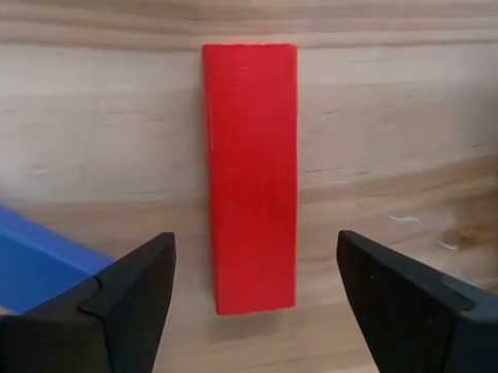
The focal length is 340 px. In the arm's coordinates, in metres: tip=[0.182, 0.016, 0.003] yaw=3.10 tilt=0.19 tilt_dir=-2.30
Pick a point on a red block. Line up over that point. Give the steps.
Red block: at (248, 70)
Where the gripper would land: (257, 237)
Offset right in the image ≈ -0.004 m
Offset up in the image ≈ 0.055 m
Image right, in the arm's axes = (cos(yaw), sin(yaw)) = (cos(3.10), sin(3.10)) = (-0.999, 0.042)
Image up, in the arm's axes = (-sin(yaw), cos(yaw)) = (-0.042, -0.999)
Move = offset right × image right + offset up × image up = -0.004 × (-0.999, 0.042) + 0.055 × (-0.042, -0.999) = (0.002, -0.055) m
New position = tip + move = (0.182, 0.016) + (0.002, -0.055) = (0.184, -0.039) m
Length of the move = √(0.002² + (-0.055)²) = 0.055 m
Already lined up (within 0.02 m)? 0.055 ≥ 0.02, so no
